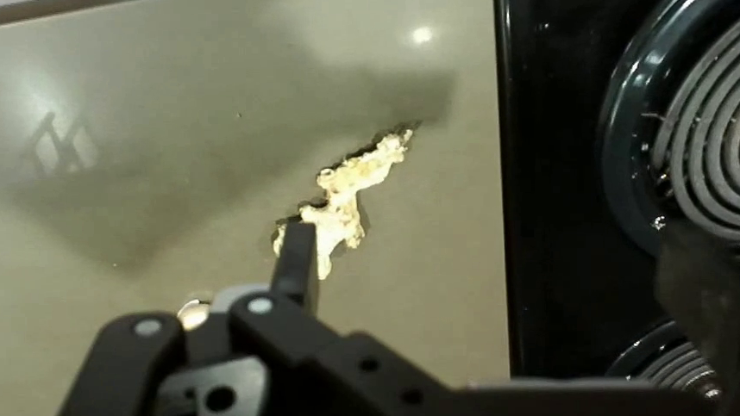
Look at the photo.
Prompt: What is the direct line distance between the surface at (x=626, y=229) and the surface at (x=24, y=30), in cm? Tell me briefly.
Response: Straight line: 36.9 centimetres.

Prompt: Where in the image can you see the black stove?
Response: (x=551, y=289)

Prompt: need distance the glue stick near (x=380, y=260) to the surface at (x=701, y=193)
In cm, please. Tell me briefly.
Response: I can't find the glue stick in this picture.

